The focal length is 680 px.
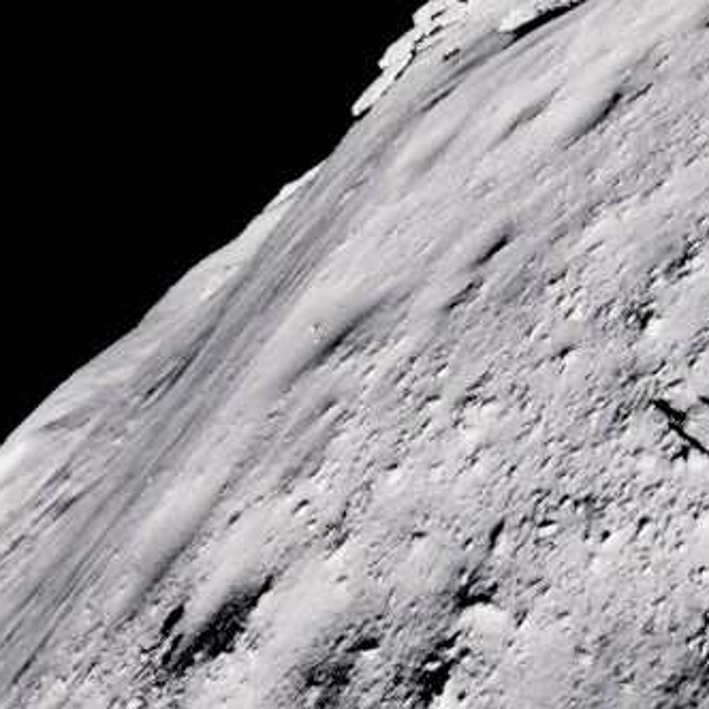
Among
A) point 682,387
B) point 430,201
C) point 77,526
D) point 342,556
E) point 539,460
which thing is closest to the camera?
point 682,387

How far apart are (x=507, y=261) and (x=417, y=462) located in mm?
1202

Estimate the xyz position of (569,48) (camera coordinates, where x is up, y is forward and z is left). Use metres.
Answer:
(2.68, 5.56, -1.88)

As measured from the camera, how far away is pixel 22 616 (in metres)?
9.59

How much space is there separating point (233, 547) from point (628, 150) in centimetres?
291

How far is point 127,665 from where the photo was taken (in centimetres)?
378

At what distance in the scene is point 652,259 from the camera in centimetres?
249

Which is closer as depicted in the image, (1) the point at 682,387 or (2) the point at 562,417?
(1) the point at 682,387

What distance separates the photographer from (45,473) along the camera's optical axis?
43.3 meters

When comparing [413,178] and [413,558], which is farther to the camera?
[413,178]

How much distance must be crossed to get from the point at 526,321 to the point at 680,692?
1.66 meters

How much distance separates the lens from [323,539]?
120 inches

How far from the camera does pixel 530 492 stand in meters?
2.22

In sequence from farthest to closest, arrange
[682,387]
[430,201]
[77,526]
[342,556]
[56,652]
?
[77,526], [430,201], [56,652], [342,556], [682,387]

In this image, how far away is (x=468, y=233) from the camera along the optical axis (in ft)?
14.1

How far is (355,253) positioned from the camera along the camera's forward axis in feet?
19.4

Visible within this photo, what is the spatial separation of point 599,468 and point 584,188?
189cm

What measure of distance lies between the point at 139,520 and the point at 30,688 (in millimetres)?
1254

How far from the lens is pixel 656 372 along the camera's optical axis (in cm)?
211

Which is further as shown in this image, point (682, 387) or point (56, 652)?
point (56, 652)

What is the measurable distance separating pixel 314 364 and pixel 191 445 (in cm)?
187

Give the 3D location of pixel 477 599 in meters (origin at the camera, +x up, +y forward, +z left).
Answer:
(-0.71, 2.12, -0.37)

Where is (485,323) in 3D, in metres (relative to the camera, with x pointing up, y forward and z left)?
(0.16, 3.18, -0.63)
